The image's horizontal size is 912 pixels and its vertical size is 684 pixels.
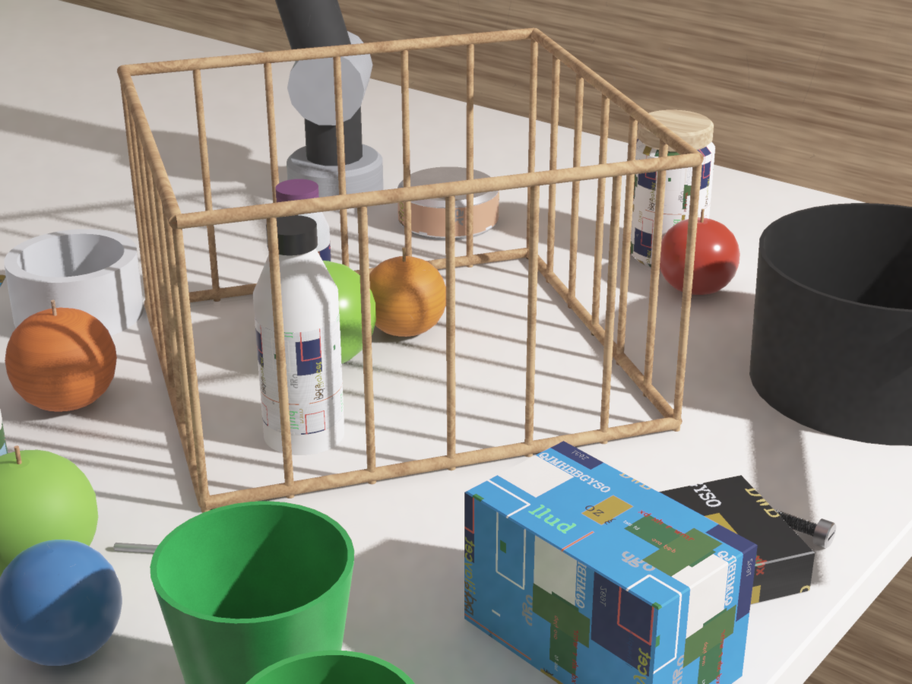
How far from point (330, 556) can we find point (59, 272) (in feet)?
1.640

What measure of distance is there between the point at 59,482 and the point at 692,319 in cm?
49.4

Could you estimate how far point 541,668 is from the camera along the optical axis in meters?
0.716

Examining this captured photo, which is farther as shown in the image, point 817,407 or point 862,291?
point 862,291

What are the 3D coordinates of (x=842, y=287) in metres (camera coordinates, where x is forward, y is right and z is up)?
(1.032, 0.277, 0.039)

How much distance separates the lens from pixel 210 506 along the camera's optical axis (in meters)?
0.839

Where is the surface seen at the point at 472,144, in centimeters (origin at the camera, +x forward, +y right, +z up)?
(109.2, 1.2, 15.0)

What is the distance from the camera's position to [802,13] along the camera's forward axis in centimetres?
122.6

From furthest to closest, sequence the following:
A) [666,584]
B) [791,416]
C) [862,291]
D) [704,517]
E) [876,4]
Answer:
[876,4] > [862,291] > [791,416] > [704,517] > [666,584]

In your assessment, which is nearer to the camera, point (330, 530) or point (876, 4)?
point (330, 530)

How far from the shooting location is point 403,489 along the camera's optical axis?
863 millimetres

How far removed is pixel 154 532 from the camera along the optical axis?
2.705ft

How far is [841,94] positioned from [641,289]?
284mm

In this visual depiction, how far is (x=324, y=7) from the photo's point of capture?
1182mm

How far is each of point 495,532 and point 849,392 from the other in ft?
0.981

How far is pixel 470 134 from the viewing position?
3.568ft

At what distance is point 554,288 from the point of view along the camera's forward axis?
109.6 centimetres
